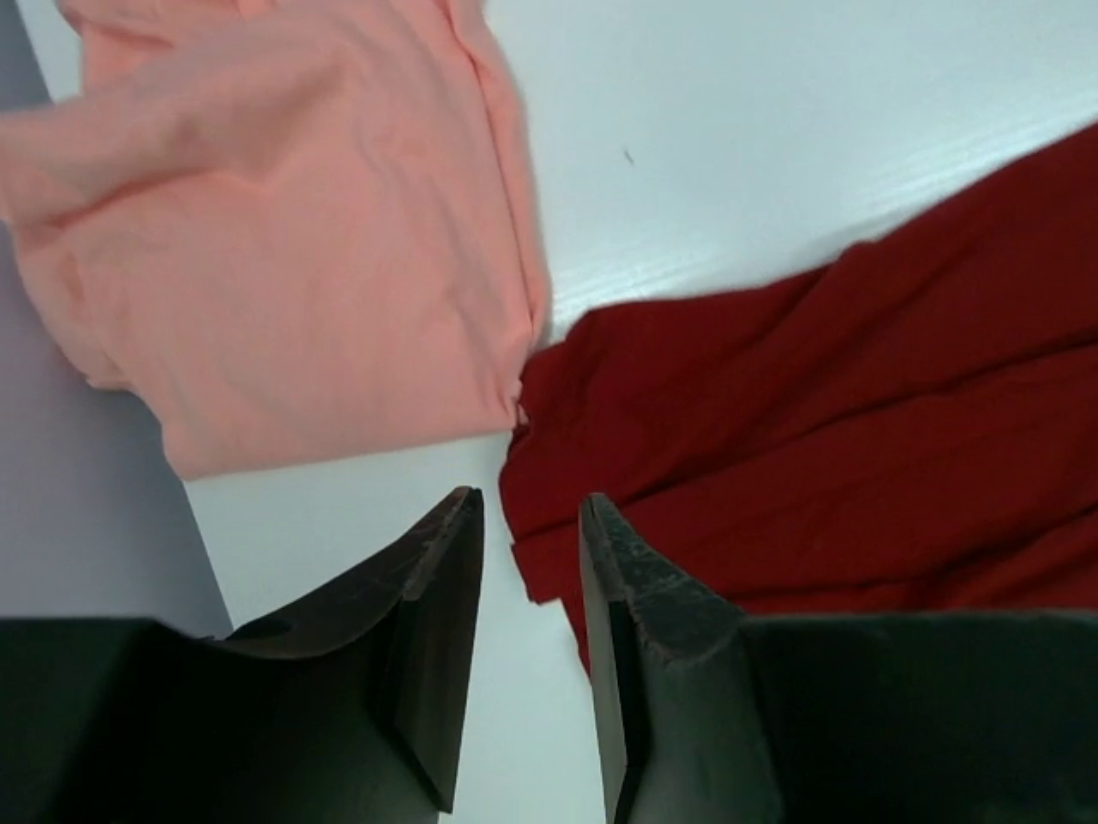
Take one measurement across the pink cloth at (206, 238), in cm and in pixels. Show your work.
Physical size ~ 24.2 cm
Endpoints: (16, 238), (537, 238)
Size in pixels = 537 - 16 = 521 px
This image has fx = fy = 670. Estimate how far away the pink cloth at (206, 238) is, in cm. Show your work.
Depth = focal length * physical size / size in pixels = 670 * 24.2 / 521 = 31.1 cm
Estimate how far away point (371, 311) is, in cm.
28.9
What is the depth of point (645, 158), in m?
0.296
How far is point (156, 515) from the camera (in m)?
0.383
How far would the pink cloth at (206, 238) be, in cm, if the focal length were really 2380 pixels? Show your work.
Depth = focal length * physical size / size in pixels = 2380 * 24.2 / 521 = 110.5 cm
